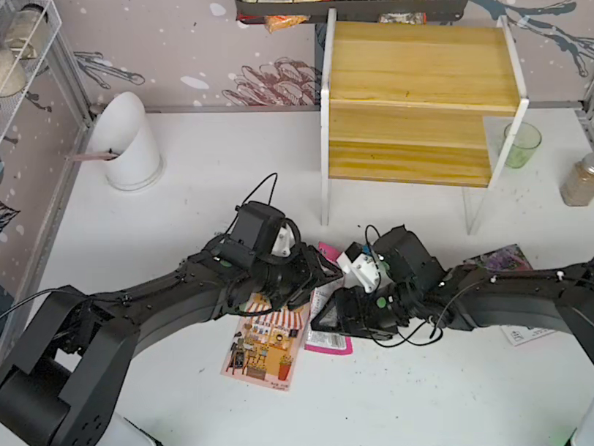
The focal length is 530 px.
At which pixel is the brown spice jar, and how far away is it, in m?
(584, 180), 0.999 m
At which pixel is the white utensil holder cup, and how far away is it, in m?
(120, 124), 1.060 m
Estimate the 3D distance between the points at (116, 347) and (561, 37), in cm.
110.3
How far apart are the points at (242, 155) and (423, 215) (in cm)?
41.4
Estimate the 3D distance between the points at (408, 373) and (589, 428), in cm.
30.2
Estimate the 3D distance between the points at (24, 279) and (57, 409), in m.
0.669
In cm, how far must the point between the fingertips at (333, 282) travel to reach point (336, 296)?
7.0
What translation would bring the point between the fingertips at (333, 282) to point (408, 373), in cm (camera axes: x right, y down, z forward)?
12.1, 14.2, -1.7
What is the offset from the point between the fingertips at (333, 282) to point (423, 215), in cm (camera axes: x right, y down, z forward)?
18.4, -8.9, 16.9
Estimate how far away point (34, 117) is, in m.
1.104
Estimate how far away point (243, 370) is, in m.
0.855
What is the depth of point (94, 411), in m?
0.449
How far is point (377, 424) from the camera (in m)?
0.815
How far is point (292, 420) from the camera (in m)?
0.825
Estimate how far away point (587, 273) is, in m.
0.534
